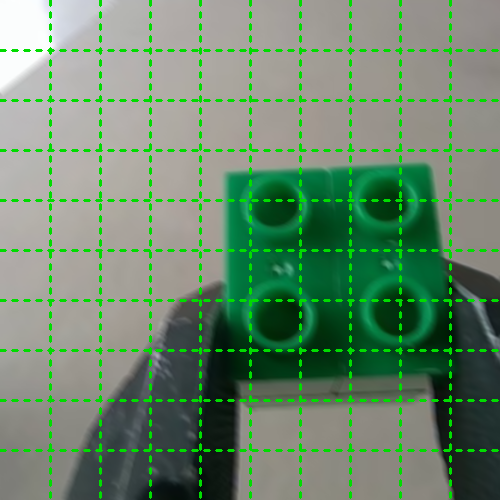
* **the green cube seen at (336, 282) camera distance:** 86 millimeters
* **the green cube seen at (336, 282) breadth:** 33 millimeters
